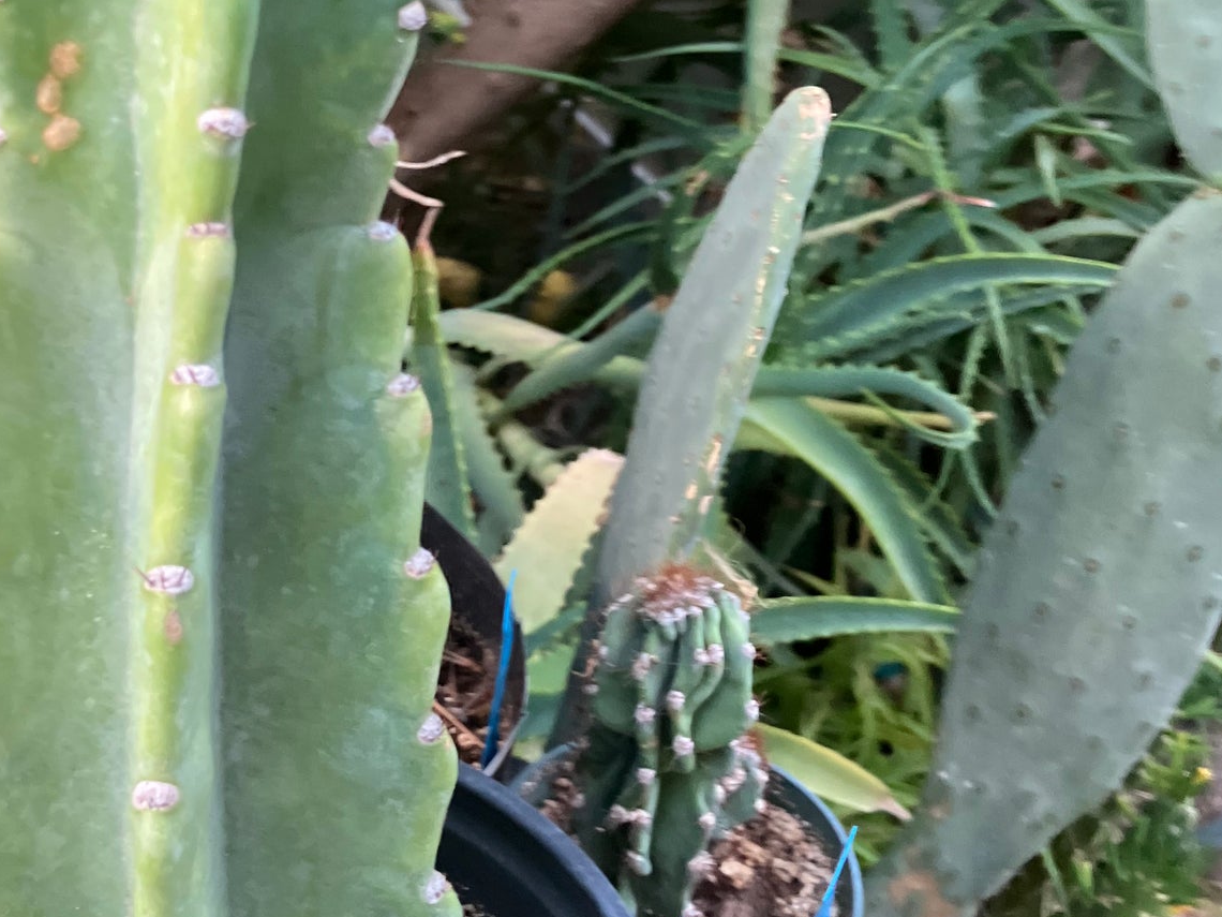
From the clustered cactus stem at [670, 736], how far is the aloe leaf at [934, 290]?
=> about 30.7 centimeters
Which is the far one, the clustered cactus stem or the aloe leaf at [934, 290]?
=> the aloe leaf
